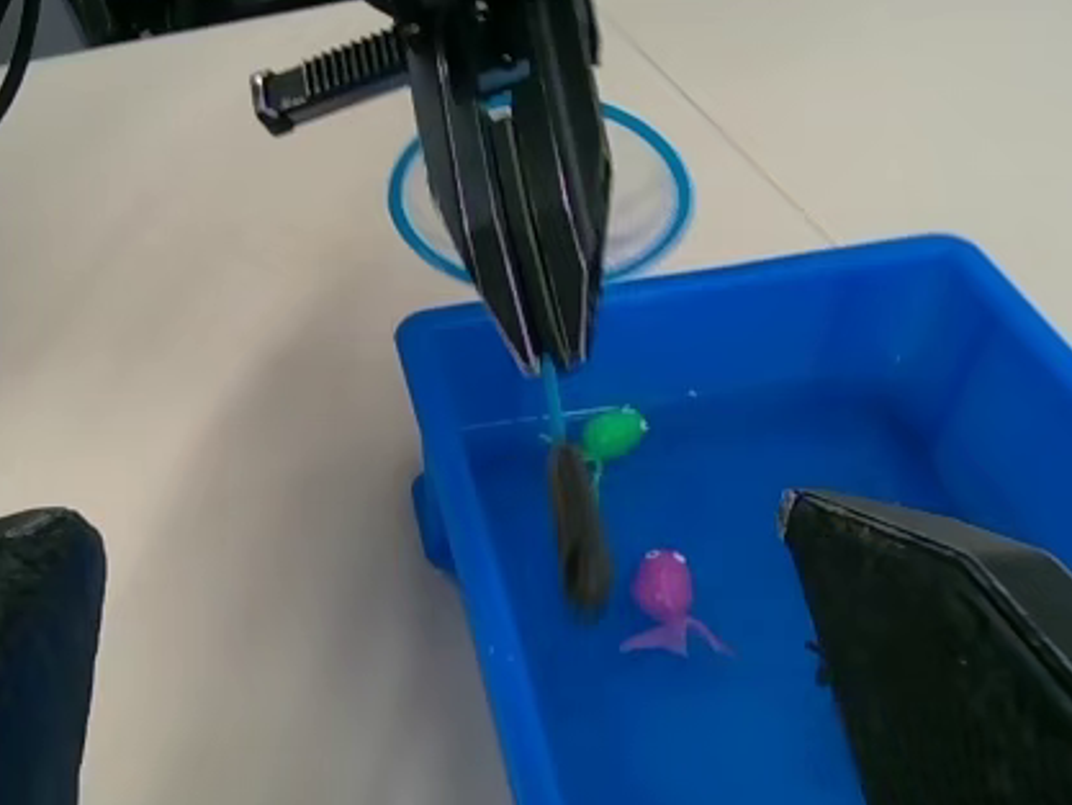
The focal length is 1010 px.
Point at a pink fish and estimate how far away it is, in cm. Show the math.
Location: (664, 572)
Edge pixels: (677, 651), (681, 556)
Apparent span = √((681 − 677)² + (651 − 556)²) = 95 px
Real span ≈ 2.8 cm
Distance from the camera = focal length × real span ÷ apparent span = 1010 × 2.8 ÷ 95 = 29.8 cm
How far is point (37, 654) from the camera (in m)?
0.07
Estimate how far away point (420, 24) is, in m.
0.20
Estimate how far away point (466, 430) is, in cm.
35.5
